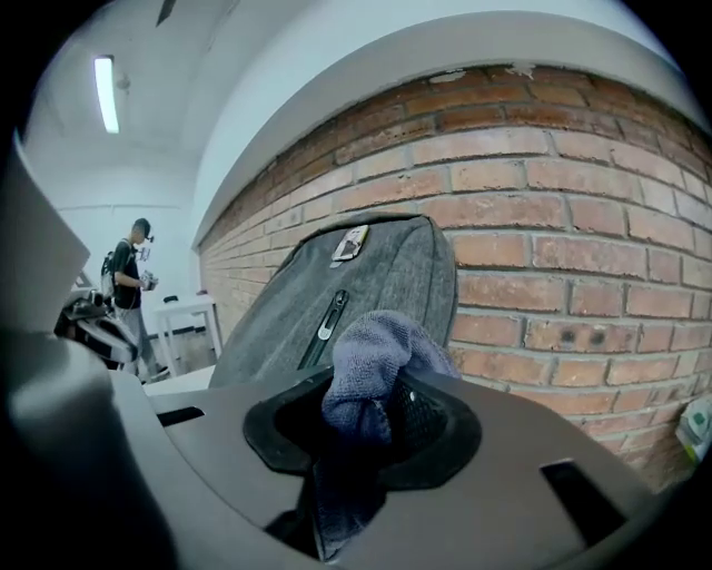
the bunched blue-violet terry cloth at (373, 369) depth (from camera): 81 millimetres.
sensor-to-spot at (485, 178) distance: 195 millimetres.
the vertical zip at (328, 316) z distance from camera: 141 millimetres.
farther-by the spot at (261, 367) vs the spot at (270, 385): 62 millimetres.
farther from viewpoint the spot at (342, 136) vs the spot at (257, 308): The spot at (342, 136).
